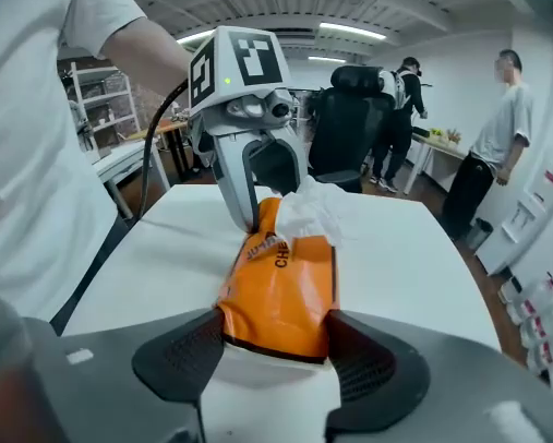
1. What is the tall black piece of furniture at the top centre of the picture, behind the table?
a black office chair
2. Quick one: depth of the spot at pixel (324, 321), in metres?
0.083 metres
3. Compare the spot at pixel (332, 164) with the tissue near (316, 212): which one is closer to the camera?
the tissue near (316, 212)
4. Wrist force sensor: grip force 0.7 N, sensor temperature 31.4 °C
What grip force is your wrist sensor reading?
My wrist sensor reads a grip force of 0.7 N.
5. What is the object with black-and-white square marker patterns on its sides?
It is another gripper, held by a person's hand.
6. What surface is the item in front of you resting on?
a white tabletop
